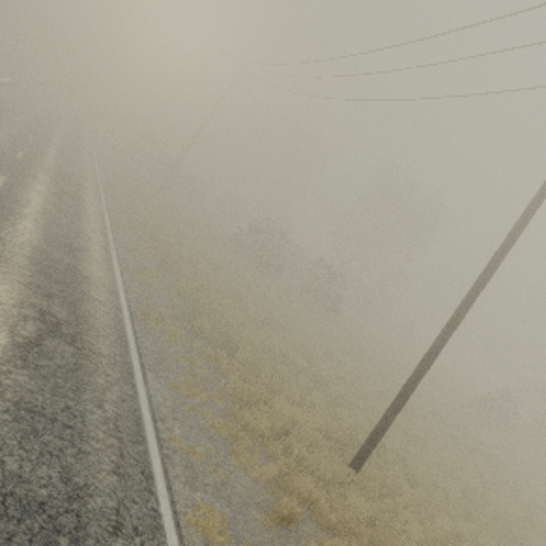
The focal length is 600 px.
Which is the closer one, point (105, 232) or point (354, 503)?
point (354, 503)

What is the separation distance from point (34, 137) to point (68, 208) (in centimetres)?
1451

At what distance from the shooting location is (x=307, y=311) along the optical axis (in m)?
34.3

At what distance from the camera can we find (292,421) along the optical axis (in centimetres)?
1490

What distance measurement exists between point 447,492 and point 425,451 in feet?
10.1

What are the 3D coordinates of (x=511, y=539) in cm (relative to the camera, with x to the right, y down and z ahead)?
(681, 769, 1560)

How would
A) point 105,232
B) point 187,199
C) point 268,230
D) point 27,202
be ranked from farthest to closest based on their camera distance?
point 187,199, point 268,230, point 105,232, point 27,202

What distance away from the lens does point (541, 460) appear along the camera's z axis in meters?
31.9

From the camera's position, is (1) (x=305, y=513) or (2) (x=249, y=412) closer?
(1) (x=305, y=513)

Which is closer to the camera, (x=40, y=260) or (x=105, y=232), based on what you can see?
(x=40, y=260)

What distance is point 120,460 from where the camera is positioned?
8.79 metres

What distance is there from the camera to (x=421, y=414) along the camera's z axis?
24.5 metres

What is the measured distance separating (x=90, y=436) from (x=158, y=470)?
106 centimetres

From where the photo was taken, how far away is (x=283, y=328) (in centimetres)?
2491

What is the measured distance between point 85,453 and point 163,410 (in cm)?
323

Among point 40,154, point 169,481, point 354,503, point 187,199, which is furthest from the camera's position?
point 187,199

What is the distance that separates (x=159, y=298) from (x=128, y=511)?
12163mm

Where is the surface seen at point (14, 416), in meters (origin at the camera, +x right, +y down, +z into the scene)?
(-3.22, 1.90, 8.41)

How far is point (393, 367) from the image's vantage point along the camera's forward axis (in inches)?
1314

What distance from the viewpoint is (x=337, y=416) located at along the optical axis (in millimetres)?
17439

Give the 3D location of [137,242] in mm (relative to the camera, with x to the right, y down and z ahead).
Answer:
(-5206, -1082, 26272)

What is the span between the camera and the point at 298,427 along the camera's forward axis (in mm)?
14526
